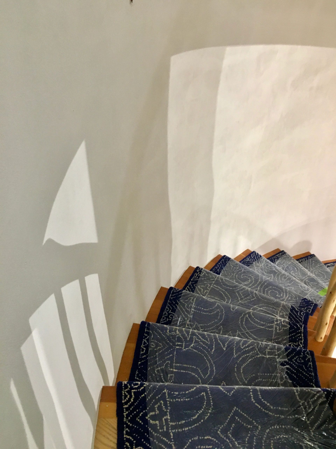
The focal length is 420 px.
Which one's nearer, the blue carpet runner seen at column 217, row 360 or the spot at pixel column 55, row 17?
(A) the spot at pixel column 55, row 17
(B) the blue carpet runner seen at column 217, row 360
(A)
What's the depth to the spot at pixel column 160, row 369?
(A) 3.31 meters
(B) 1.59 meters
(B)
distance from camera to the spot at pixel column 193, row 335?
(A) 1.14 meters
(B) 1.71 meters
(B)
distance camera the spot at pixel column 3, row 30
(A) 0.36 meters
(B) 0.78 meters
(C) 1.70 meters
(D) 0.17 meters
(B)
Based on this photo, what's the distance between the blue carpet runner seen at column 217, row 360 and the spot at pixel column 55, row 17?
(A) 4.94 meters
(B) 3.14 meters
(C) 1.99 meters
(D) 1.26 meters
(D)
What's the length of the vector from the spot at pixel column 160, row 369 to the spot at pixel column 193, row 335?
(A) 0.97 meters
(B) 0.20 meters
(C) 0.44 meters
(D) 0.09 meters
(B)
